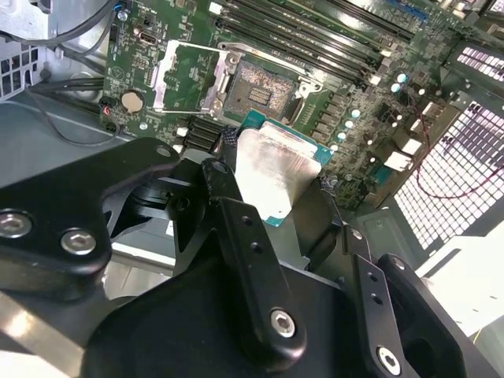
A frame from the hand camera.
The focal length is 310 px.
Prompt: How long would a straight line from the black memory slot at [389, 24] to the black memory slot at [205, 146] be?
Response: 7.9 inches

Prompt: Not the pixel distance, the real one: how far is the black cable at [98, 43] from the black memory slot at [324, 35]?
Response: 7.3 inches

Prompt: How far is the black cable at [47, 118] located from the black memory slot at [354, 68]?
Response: 11.3 inches

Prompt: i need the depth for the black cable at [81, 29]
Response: 8.7 inches

